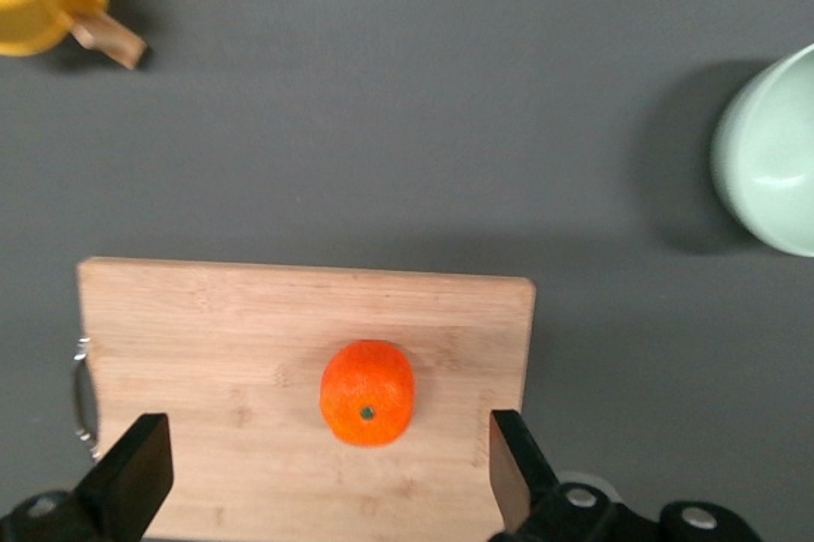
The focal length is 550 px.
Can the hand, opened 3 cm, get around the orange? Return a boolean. false
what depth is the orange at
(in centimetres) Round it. The orange has a depth from the camera of 36 cm.
